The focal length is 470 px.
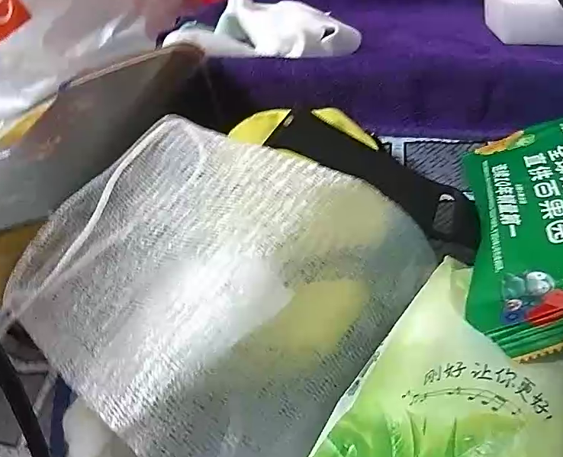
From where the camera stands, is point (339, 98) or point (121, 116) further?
point (339, 98)

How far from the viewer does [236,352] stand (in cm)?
10.1

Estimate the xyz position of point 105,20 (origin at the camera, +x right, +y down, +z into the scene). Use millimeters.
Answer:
(-166, -201, 388)

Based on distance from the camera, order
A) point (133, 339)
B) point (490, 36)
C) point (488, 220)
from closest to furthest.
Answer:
point (133, 339) → point (488, 220) → point (490, 36)

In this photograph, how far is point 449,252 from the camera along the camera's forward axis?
143mm

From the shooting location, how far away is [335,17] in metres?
0.353

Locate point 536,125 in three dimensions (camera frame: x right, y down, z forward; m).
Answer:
(0.102, -0.048, 0.173)

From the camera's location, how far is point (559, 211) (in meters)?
0.115

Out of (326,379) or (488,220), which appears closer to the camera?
(326,379)

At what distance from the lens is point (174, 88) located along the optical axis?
18.2 cm

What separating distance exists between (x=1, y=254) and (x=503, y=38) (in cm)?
30.1

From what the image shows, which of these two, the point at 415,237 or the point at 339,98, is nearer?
the point at 415,237

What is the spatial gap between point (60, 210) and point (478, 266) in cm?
11.7

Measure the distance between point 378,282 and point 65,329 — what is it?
0.274 feet

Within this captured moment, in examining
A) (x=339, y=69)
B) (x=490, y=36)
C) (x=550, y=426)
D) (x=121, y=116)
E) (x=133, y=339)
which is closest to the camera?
(x=550, y=426)

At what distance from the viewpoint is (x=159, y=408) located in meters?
0.093

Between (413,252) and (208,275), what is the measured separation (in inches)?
2.25

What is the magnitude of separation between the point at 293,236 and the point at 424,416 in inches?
2.09

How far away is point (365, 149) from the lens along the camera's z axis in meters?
0.153

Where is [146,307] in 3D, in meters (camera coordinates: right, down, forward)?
(-0.033, 0.018, 0.110)

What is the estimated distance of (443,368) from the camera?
0.311ft

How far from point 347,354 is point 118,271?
63mm

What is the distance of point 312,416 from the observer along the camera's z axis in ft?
0.337
